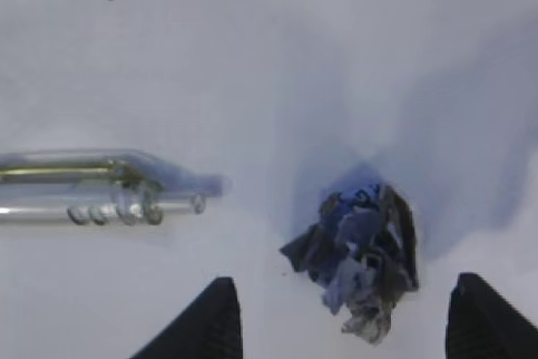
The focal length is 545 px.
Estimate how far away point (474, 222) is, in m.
0.14
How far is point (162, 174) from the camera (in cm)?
13.6
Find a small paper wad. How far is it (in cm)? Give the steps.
Pixel: (356, 258)
Edges: (323, 304), (407, 203)
Size in pixels = √((407 − 323)² + (304 − 203)²) = 131 px
Real size ≈ 3.1 cm
Depth = focal length × real size / size in pixels = 545 × 3.1 / 131 = 12.9 cm
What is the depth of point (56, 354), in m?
0.16
